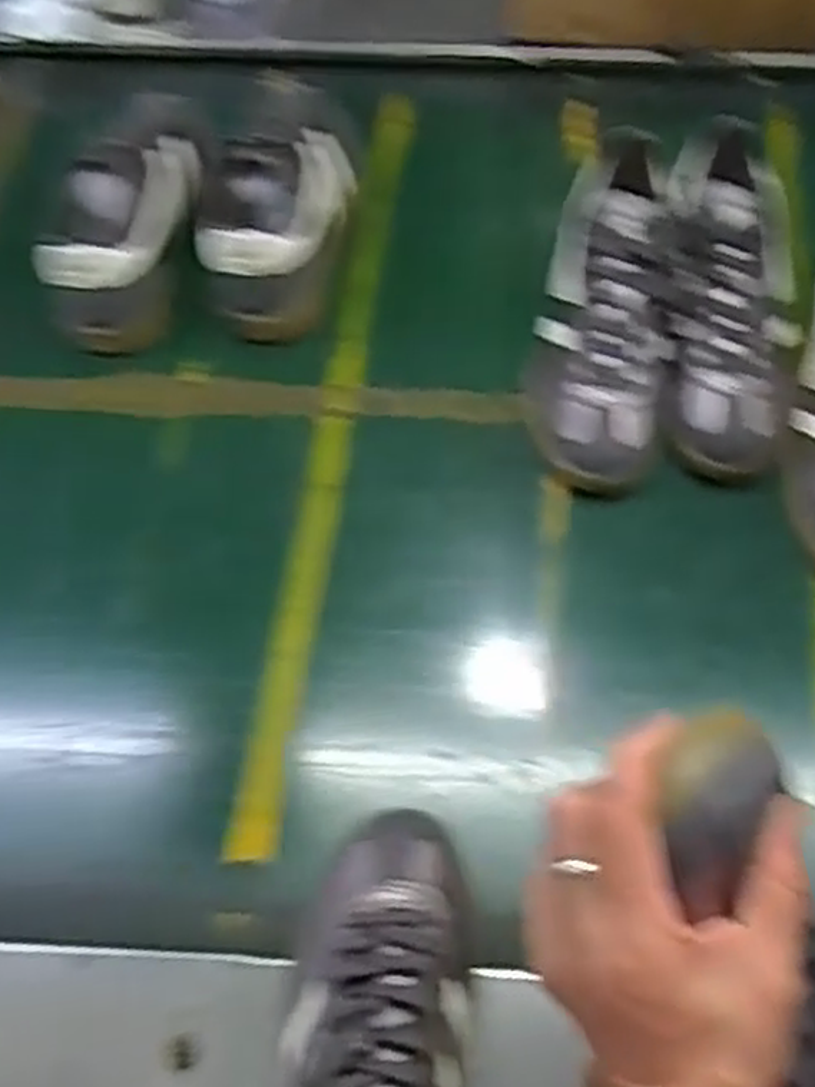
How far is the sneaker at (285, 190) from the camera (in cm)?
86.7
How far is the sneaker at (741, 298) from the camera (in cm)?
79.5
